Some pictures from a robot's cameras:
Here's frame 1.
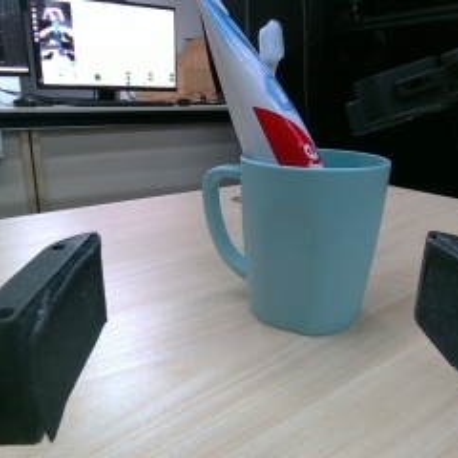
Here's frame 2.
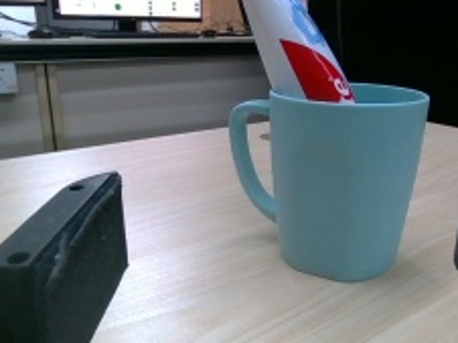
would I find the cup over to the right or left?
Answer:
right
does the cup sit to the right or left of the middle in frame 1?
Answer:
right
